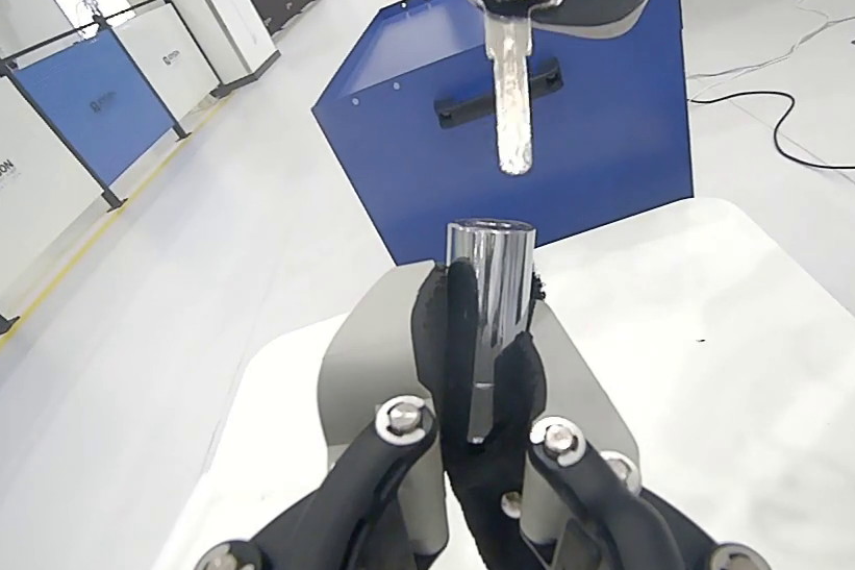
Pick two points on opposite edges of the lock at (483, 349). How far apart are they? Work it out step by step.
Physical span ≈ 5.2 cm
Edges: (478, 442), (492, 219)
Apparent span = √((492 - 478)² + (442 - 219)²) = 223 px
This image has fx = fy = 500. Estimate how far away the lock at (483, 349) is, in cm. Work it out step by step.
Depth = focal length × physical span / apparent span = 500 × 5.2 / 223 = 11.7 cm
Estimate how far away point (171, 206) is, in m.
3.309
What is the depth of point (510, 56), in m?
0.116
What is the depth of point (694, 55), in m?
2.463
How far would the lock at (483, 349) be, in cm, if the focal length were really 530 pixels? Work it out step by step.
Depth = focal length × physical span / apparent span = 530 × 5.2 / 223 = 12.4 cm
